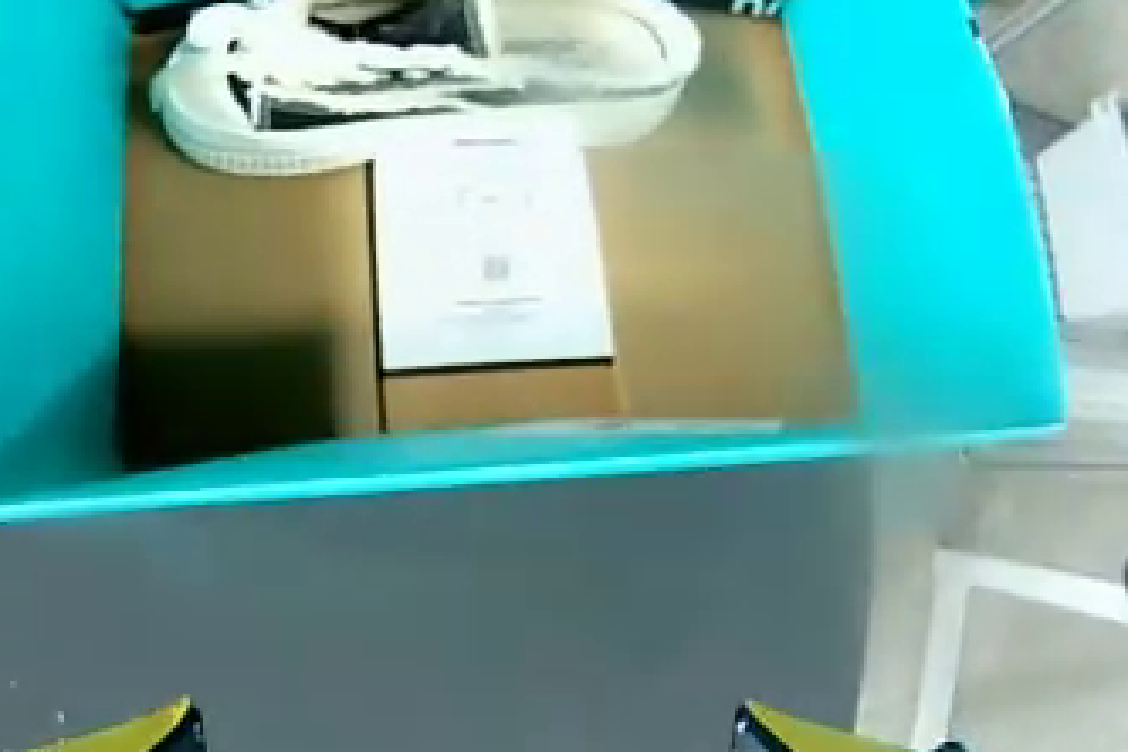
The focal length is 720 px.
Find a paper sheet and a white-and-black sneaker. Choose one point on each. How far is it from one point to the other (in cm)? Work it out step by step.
Paper sheet: at (489, 242), depth: about 34.3 cm
White-and-black sneaker: at (421, 45), depth: about 28.0 cm
Offset in the image plane: about 8.2 cm
Depth offset = 34.3 - 28.0 = 6.3 cm
Distance = sqrt(offset in the image plane^2 + depth offset^2) = sqrt(8.2^2 + 6.3^2) = 10.3 cm
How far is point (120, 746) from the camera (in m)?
0.091
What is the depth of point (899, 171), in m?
0.270
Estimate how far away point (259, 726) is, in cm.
35.0
